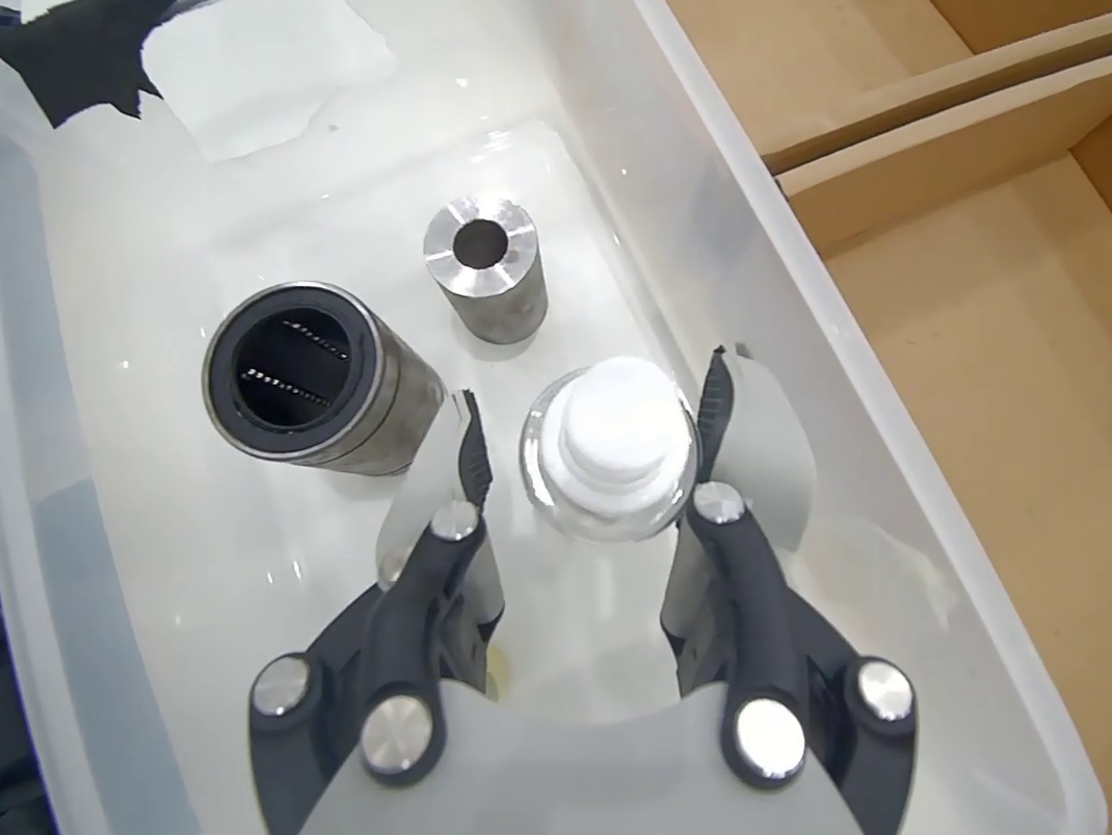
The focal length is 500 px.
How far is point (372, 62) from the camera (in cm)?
17.7
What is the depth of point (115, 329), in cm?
20.1
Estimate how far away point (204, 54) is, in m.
0.148
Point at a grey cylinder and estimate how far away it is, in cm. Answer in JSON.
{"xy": [306, 377], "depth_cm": 16.2}
